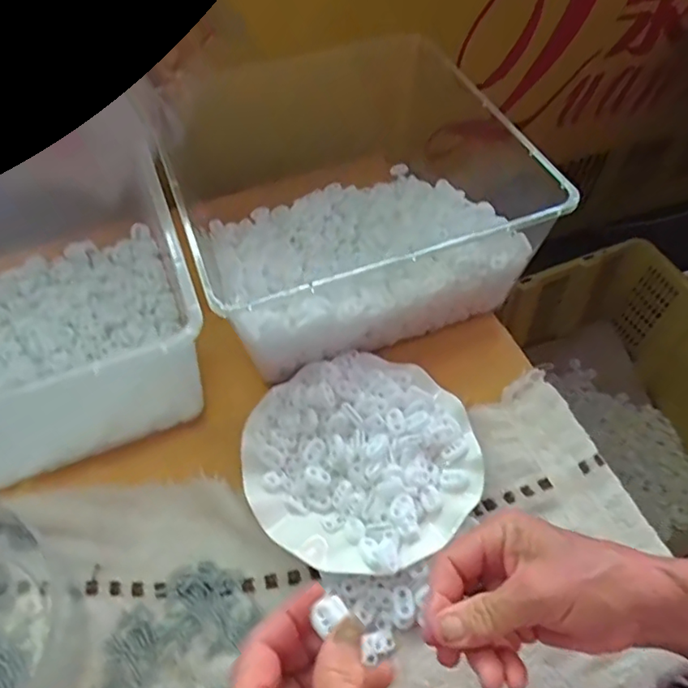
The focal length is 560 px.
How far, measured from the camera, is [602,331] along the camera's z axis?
103.9 centimetres

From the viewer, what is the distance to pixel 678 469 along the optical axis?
3.101 feet

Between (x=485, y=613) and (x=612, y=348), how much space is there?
871 mm

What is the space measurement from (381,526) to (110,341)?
0.951 feet

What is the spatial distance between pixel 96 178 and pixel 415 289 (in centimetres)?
39.1

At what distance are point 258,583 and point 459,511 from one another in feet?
0.520

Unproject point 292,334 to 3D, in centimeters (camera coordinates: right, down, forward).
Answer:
(-4.1, -0.7, 44.7)

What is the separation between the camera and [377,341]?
1.714 ft

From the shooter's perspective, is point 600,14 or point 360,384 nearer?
point 360,384

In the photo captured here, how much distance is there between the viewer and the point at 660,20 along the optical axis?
0.825m

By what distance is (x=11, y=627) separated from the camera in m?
0.393

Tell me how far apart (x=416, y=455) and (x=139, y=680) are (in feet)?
0.825

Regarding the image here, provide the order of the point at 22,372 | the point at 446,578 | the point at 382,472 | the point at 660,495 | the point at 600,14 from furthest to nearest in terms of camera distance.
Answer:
1. the point at 660,495
2. the point at 600,14
3. the point at 22,372
4. the point at 382,472
5. the point at 446,578

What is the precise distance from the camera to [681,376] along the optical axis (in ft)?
3.090

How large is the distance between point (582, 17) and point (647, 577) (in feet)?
2.427

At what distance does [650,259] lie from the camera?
90.8 cm

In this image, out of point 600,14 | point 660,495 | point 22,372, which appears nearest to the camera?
point 22,372

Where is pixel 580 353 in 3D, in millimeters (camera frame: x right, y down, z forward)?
(446, 18, 1053)

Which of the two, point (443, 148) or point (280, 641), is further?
point (443, 148)

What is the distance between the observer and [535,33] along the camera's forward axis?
75.6cm

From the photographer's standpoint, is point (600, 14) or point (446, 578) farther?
point (600, 14)

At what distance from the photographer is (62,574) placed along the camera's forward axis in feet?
1.375

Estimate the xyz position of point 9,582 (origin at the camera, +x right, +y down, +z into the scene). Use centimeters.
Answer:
(-24.8, 17.7, 41.4)
